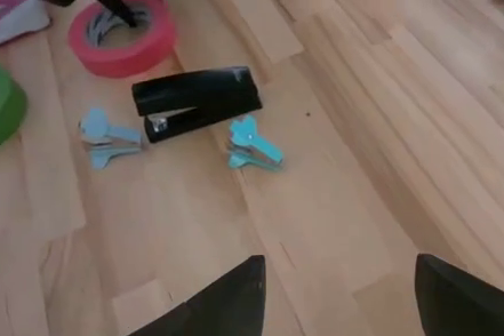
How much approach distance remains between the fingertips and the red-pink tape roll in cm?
33.3 cm
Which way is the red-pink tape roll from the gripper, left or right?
Left
